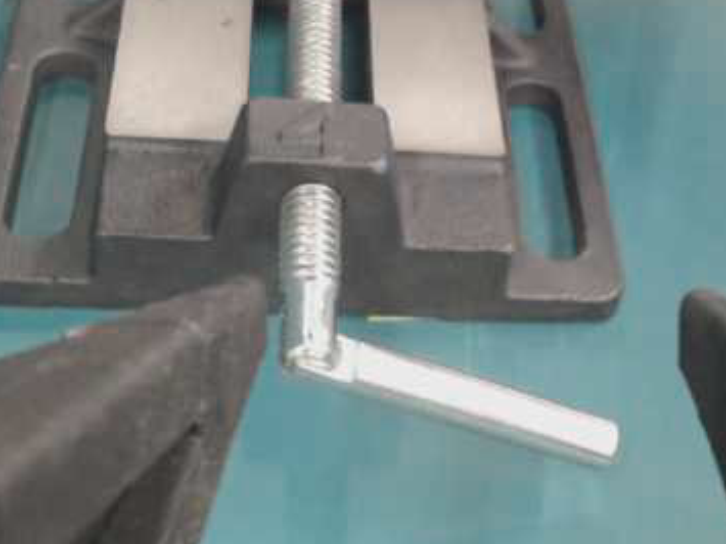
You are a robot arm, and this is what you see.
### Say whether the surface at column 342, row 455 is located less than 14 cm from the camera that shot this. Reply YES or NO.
NO

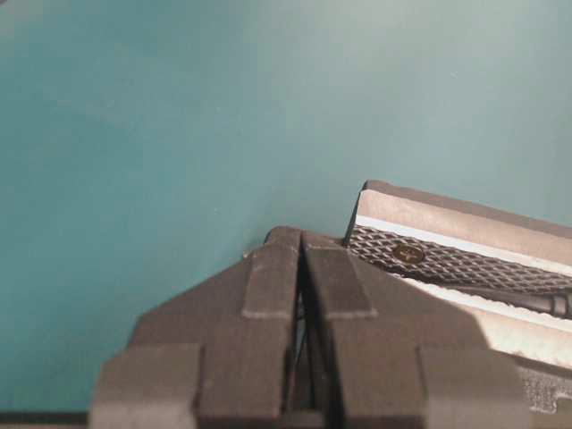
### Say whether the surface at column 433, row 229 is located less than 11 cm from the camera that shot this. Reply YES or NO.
NO

